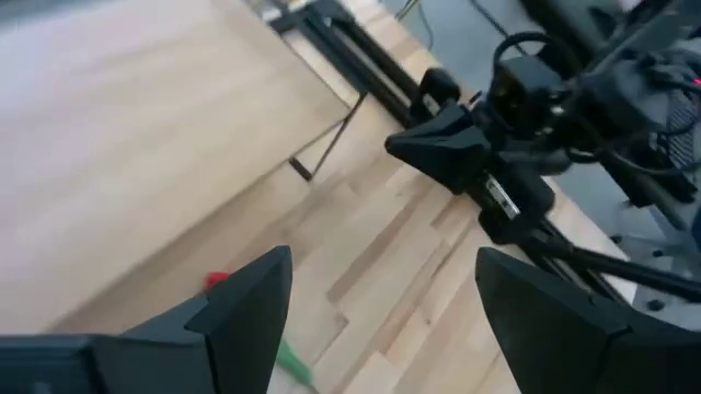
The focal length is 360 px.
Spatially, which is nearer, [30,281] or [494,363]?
[30,281]

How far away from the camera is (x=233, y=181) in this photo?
284 millimetres

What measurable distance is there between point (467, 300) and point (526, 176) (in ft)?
0.867

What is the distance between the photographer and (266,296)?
0.270 ft

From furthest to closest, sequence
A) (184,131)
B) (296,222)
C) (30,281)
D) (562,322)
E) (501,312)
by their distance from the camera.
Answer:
(296,222) > (184,131) > (30,281) > (501,312) > (562,322)

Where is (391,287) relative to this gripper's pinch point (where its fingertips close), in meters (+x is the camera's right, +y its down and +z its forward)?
(0.039, 0.094, 0.351)

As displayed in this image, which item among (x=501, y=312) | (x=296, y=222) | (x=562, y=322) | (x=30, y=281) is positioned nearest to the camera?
(x=562, y=322)

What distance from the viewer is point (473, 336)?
47.7 centimetres

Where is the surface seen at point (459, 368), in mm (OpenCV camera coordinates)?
(135, 215, 451)

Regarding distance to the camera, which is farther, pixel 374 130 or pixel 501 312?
pixel 374 130

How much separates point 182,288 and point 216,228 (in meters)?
0.074

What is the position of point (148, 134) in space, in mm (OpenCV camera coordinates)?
(-159, -51, 274)

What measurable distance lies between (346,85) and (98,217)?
1.333 ft

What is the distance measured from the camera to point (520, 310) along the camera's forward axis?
0.270ft

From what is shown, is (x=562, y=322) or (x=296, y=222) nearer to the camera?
(x=562, y=322)

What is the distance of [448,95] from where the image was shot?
14.21 inches

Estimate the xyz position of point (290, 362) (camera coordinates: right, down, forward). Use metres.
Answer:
(-0.068, 0.176, 0.381)

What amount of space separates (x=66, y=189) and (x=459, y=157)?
29.5 cm

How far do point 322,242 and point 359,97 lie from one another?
0.796ft

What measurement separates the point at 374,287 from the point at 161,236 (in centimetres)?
27.3

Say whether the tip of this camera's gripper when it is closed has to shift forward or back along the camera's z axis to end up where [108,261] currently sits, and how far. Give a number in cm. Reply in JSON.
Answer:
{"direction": "forward", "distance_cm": 12.2}

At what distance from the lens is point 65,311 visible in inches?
8.39

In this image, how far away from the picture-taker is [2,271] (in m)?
0.209

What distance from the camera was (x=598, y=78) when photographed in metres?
0.286

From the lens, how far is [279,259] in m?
0.094

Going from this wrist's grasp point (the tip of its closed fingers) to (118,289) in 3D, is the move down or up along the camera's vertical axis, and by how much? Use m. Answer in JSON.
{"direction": "down", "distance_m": 0.070}

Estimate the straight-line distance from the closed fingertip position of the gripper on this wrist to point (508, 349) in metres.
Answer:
0.040
